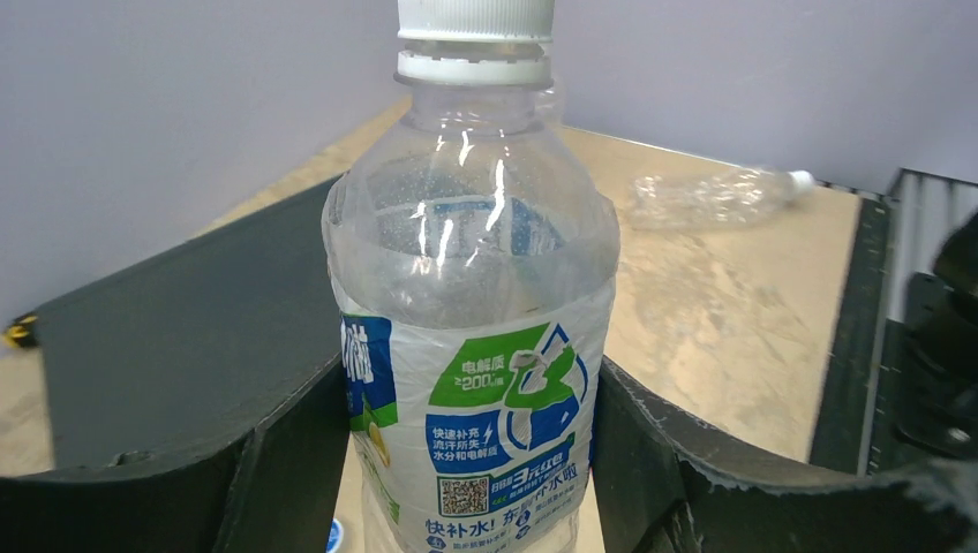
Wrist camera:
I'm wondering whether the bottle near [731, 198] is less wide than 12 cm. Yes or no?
Yes
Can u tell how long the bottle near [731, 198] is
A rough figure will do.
20 cm
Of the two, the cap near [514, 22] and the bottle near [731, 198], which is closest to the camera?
The cap
